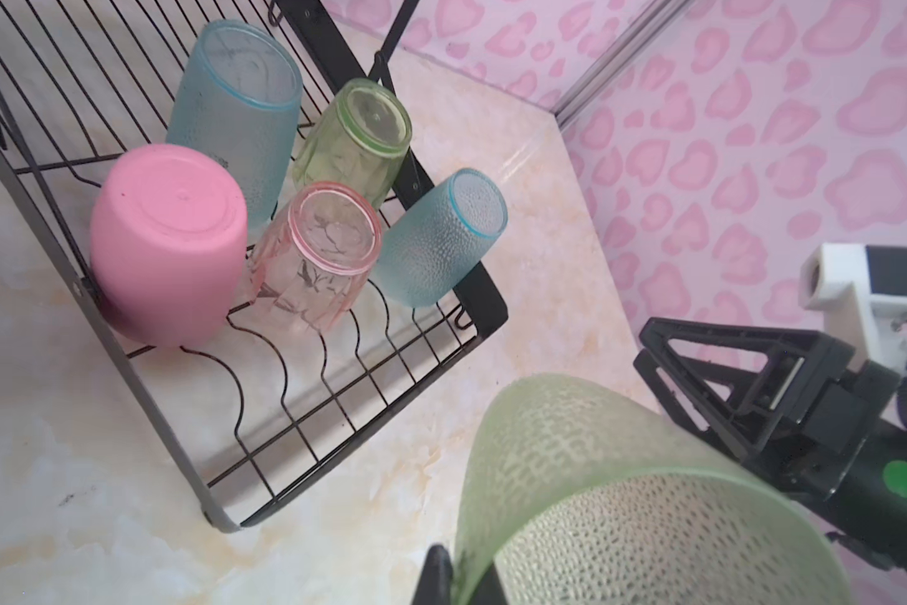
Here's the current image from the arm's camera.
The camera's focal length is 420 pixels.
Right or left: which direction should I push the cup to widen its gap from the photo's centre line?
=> left
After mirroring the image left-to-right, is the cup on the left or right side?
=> right
